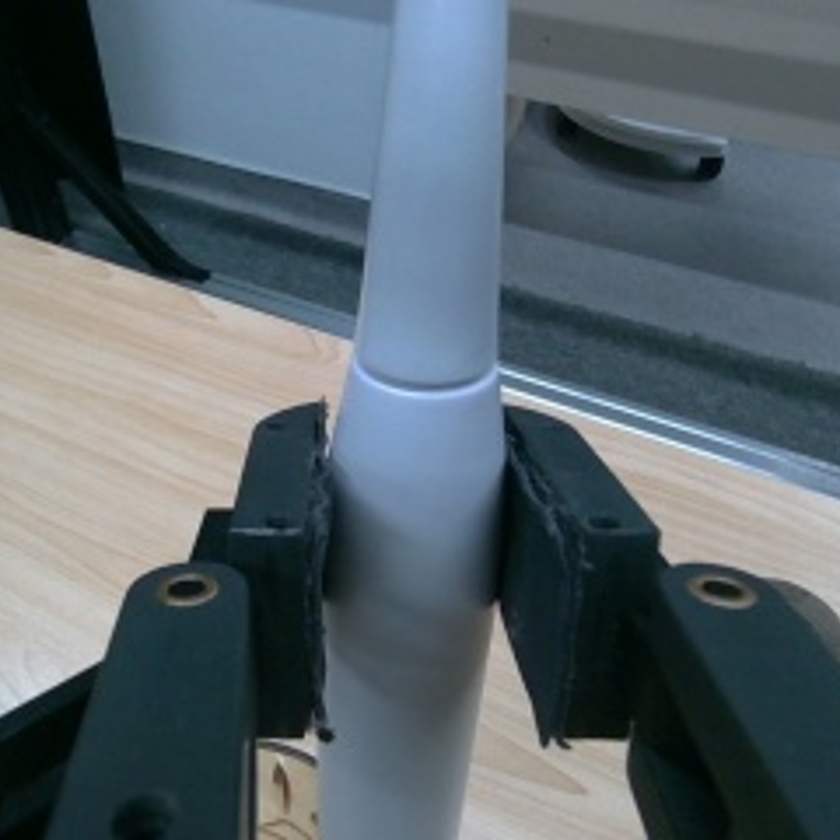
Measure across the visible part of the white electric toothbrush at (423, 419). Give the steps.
True size ≈ 1.9 cm
Edges: (338, 418), (502, 421)
Apparent size = sqrt((502 - 338)^2 + (421 - 418)^2) = 164 px
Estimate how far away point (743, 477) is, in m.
0.38
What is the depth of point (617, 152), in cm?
175.1
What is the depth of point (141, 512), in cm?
36.6
